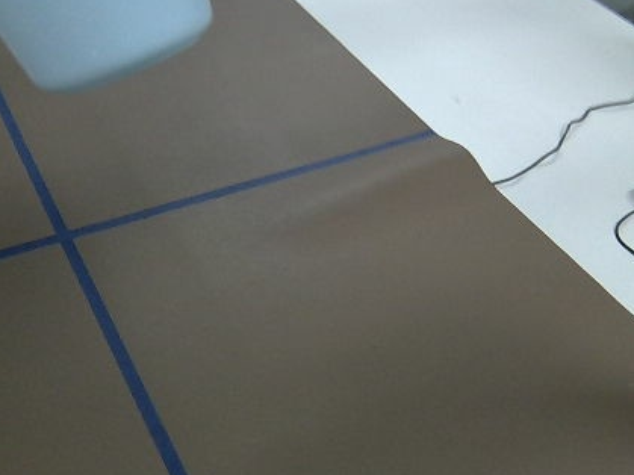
The spot at (572, 227) vs the spot at (324, 283), which is nearer the lens? -> the spot at (324, 283)
The spot at (247, 416) vs the spot at (68, 220), which is nearer the lens? -> the spot at (247, 416)
The spot at (419, 336) vs the spot at (91, 158), which is nearer the lens? -> the spot at (419, 336)
Looking at this photo, what's the depth of the spot at (304, 242) (centimeters)? -> 60.9 cm
What is the distance between the spot at (572, 227) and the spot at (419, 336), measured point to point (centimeters)? -> 37.8 cm
Measure the spot at (324, 283) to the spot at (247, 416), straight line. Report lengths in centimeters. -> 13.9 cm
How far do you reckon the spot at (91, 158) is from the spot at (68, 220) (centimeters)? -> 8.4 cm
